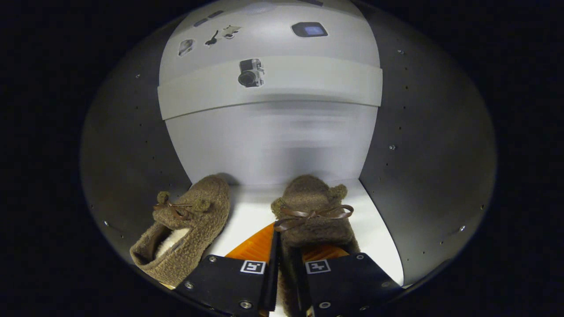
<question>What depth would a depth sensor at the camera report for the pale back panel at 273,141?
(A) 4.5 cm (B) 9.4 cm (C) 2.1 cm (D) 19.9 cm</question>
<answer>D</answer>
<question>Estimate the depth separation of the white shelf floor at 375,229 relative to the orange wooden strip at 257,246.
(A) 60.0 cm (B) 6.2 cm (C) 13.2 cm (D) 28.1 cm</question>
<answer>B</answer>
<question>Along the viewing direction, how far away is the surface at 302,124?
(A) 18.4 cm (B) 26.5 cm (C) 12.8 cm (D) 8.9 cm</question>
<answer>A</answer>
